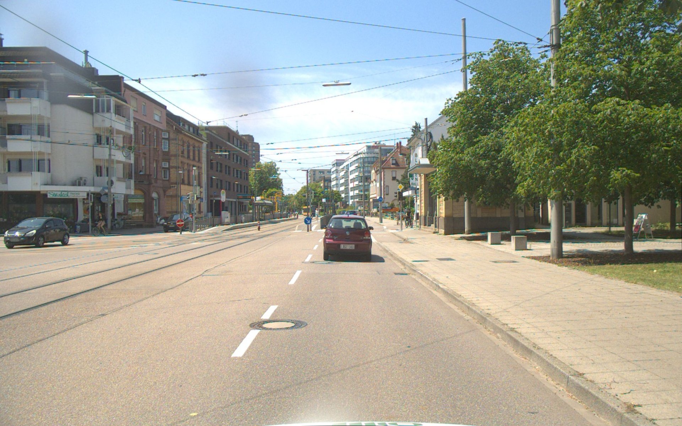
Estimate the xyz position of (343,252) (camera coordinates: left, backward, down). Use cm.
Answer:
(9, -1818, 131)

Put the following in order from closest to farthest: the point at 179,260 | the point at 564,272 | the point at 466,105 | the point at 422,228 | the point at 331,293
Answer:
the point at 331,293 → the point at 564,272 → the point at 179,260 → the point at 466,105 → the point at 422,228

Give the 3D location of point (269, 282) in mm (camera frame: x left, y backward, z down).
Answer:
(1756, -13113, 1577)

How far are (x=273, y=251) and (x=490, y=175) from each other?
10681 mm

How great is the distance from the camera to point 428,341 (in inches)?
274

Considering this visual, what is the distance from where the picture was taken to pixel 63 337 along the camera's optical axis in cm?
747

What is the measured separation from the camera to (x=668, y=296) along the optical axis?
9.02 meters

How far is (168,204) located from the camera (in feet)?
260

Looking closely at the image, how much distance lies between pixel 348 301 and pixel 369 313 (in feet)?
4.41

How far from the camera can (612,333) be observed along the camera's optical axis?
6.72m

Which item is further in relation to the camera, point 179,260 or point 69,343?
point 179,260

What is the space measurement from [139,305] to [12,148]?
4231cm

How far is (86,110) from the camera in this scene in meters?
51.0

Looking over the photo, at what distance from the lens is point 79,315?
29.9ft

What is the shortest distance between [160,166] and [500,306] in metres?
67.3

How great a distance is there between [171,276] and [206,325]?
7144 millimetres

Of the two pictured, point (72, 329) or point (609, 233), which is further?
point (609, 233)

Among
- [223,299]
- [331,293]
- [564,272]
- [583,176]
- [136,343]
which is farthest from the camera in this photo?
[583,176]

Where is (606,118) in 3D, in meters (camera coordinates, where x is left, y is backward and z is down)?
(-6.74, -14.88, -2.27)

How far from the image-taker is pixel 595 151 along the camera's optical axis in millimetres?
15858

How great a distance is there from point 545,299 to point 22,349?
24.4 ft

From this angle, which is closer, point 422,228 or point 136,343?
point 136,343

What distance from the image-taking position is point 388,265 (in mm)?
17469
